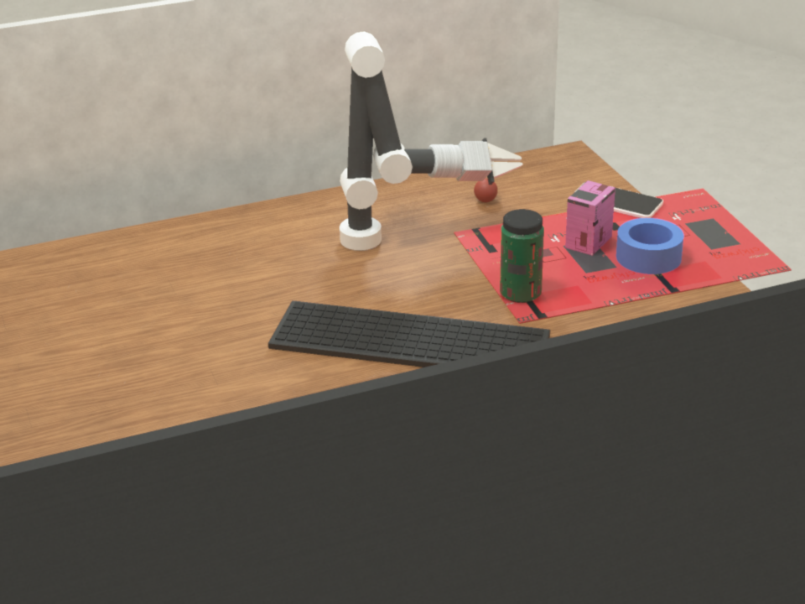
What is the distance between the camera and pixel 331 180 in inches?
114.46

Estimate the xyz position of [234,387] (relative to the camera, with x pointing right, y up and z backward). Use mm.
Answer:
(-259, -131, -2189)

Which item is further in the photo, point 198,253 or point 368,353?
point 198,253

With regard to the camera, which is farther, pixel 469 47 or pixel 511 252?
pixel 469 47

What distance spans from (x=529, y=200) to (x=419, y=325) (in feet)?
1.63

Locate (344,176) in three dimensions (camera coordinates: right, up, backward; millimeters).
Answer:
(-102, 220, -2504)

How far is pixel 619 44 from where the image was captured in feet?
18.16

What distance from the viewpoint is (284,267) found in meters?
2.49

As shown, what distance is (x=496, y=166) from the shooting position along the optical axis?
2.52m

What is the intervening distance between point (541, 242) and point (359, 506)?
688mm

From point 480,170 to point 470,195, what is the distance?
0.22 m

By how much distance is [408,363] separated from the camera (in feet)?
7.30

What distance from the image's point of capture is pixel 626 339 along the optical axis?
1829 mm

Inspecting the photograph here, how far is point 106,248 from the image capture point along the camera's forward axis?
2.56 metres

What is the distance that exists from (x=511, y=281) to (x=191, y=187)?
2.523 feet

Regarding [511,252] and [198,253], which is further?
[198,253]

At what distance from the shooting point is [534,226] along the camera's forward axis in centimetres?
229.9
